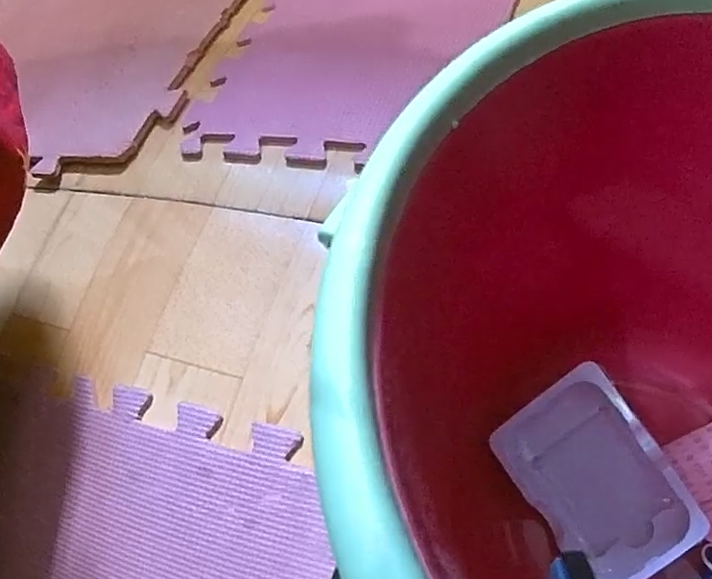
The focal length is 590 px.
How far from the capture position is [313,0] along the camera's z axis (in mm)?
565

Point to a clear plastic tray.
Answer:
[599,472]

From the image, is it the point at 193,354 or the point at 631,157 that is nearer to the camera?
the point at 631,157

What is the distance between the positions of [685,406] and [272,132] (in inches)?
14.65

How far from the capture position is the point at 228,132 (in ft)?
1.595

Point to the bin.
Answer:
(348, 298)

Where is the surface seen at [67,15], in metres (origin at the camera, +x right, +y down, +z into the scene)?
(-0.400, -0.388, 0.673)

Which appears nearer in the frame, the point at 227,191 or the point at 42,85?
the point at 227,191

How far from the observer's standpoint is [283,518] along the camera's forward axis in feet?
1.106

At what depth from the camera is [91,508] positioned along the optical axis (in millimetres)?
364

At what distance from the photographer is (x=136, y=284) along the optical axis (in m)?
0.439

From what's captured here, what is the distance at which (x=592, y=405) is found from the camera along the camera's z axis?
11.43 inches

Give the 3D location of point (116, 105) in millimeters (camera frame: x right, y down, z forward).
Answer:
(-241, -191, 536)

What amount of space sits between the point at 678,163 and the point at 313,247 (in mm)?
269

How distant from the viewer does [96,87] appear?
562 millimetres

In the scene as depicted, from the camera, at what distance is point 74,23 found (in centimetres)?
65.5

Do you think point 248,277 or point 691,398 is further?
point 248,277

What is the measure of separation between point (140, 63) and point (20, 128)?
0.276 metres

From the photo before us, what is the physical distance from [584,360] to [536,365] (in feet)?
0.101
